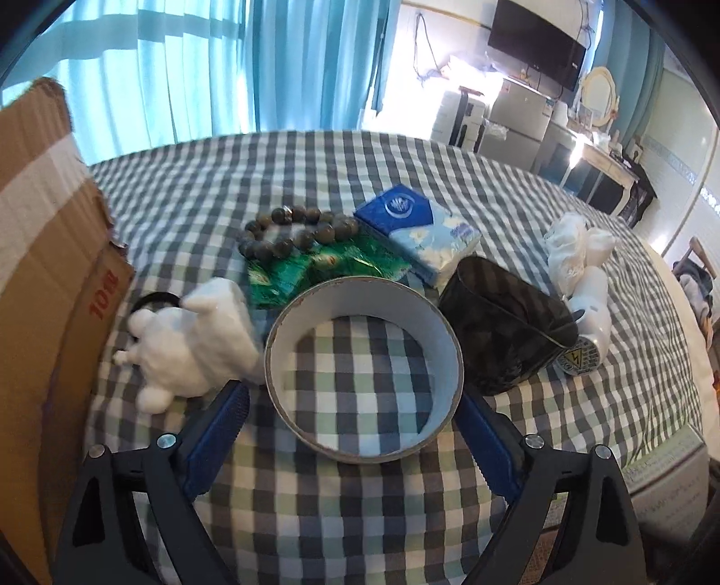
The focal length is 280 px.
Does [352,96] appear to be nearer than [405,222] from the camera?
No

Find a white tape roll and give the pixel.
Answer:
(364, 373)

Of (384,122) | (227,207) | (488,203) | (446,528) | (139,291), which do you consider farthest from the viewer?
(384,122)

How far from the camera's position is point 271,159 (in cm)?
23.9

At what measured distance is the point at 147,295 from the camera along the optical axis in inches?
5.92

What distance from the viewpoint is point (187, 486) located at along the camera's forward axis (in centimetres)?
4.9

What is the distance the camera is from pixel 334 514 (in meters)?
0.102

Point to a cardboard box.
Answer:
(45, 251)

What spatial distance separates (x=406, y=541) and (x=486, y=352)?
0.105 meters

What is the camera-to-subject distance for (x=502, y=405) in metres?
0.140

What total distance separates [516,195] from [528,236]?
6.5cm

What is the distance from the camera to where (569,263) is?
0.176 metres

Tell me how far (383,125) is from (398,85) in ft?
1.240

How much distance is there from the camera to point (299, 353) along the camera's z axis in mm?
144

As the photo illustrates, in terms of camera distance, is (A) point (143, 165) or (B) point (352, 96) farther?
(B) point (352, 96)

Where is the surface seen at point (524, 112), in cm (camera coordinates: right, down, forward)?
(94.1, -105.2, 98.6)

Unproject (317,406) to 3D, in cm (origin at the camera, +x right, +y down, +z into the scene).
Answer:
(-1.6, 4.8, 13.0)

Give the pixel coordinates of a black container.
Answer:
(503, 333)

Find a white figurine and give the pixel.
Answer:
[194, 341]

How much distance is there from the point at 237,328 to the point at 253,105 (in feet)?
6.296

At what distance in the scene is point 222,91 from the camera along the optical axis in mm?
1084

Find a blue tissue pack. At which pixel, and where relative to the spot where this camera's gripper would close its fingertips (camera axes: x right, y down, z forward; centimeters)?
(418,229), offset (4.8, -9.0, 5.4)

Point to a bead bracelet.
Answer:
[293, 229]
